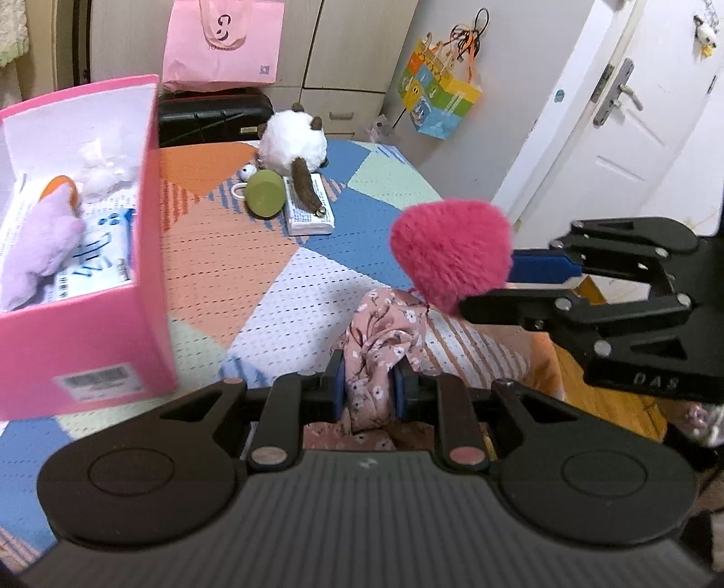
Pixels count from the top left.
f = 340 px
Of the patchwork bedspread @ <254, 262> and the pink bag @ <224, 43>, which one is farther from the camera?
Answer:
The pink bag
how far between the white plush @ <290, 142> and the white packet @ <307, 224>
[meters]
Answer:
0.090 m
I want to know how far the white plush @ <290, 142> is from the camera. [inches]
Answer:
12.2 in
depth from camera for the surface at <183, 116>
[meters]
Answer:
0.691 m
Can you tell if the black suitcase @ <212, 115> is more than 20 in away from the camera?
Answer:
Yes
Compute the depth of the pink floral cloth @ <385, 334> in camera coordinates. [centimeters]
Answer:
14.9 cm
